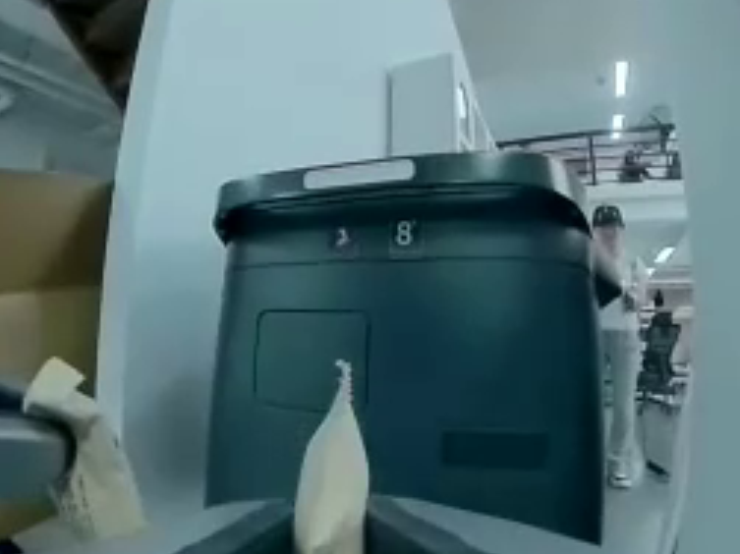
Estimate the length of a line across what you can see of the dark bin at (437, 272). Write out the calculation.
Physical span ~ 49.8 cm
Opposite edges: (218, 335), (598, 349)
Span in pixels = sqrt((598 - 218)**2 + (349 - 335)**2) = 380 px
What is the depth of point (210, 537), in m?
0.09
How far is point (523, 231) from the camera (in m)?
0.49
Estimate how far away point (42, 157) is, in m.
3.04
